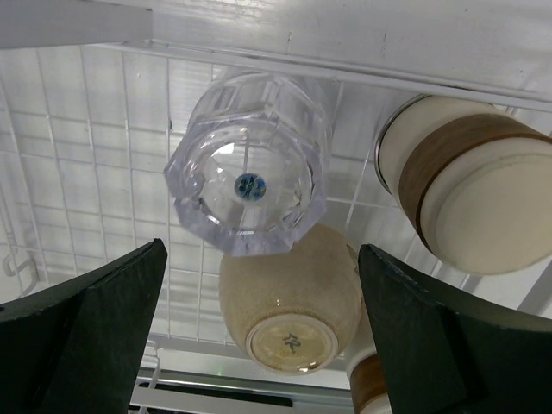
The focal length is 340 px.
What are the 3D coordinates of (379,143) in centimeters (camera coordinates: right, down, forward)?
(6.7, -4.2, 21.5)

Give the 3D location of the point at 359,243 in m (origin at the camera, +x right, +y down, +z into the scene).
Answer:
(0.077, 0.031, 0.309)

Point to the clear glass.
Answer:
(250, 177)

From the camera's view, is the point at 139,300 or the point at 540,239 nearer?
the point at 139,300

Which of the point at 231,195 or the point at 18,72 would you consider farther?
the point at 18,72

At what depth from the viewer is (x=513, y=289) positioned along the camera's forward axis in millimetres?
324

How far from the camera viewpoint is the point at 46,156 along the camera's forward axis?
27.9 cm

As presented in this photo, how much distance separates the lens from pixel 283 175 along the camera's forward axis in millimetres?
130

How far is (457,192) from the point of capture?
0.449 ft

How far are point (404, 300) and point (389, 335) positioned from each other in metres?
0.02

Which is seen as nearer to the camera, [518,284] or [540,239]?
[540,239]

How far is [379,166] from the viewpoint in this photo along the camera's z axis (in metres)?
0.22

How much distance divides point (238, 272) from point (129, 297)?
0.12 m

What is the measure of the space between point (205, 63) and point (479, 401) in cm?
24.1

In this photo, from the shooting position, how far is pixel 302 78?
9.48 inches

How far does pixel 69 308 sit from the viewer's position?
8.2 centimetres

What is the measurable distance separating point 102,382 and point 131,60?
220mm

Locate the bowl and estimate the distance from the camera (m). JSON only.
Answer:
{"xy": [289, 302], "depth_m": 0.205}

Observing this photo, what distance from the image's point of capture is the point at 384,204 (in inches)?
11.31
